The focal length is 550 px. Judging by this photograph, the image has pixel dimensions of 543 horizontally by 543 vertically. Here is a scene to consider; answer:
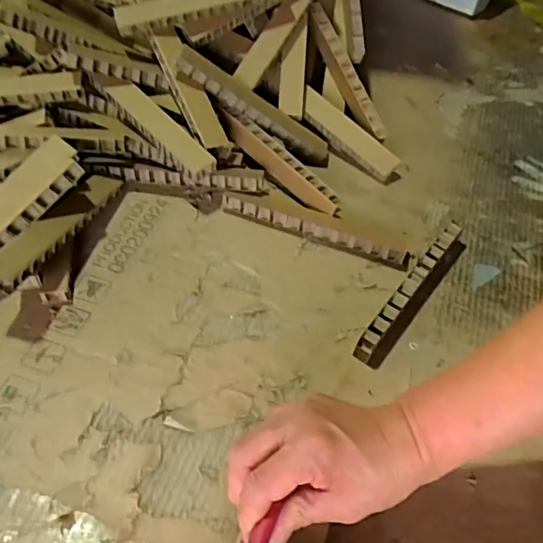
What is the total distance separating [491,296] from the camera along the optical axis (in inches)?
22.29

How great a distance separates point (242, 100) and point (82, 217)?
21.9 cm

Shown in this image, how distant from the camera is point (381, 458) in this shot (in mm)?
346

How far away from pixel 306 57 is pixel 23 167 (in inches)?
14.83

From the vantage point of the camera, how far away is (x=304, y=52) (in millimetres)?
698

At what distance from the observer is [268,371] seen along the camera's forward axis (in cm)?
48.7

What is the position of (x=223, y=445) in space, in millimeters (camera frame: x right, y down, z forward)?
(-38, 139, 443)

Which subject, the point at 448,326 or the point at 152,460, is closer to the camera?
the point at 152,460

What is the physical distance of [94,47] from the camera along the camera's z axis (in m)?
0.597

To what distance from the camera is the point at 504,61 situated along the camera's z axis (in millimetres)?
870

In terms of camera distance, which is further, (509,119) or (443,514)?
(509,119)

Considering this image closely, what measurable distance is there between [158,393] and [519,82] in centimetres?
70.7

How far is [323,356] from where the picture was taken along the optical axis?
1.646 feet

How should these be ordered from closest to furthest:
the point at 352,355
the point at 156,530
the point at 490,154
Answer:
the point at 156,530 < the point at 352,355 < the point at 490,154

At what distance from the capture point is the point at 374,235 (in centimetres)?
59.5

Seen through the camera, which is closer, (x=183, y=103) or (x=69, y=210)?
(x=69, y=210)

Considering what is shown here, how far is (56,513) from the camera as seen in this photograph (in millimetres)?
398

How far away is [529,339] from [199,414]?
25.8cm

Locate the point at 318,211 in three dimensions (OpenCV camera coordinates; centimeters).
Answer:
(5.1, -6.5, 59.7)

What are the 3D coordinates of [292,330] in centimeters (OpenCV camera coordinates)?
(2.0, 5.4, 51.4)

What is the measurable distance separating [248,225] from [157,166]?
118mm

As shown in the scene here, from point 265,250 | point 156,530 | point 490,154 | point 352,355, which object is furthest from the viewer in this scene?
point 490,154

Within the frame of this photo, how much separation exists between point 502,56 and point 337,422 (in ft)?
2.483
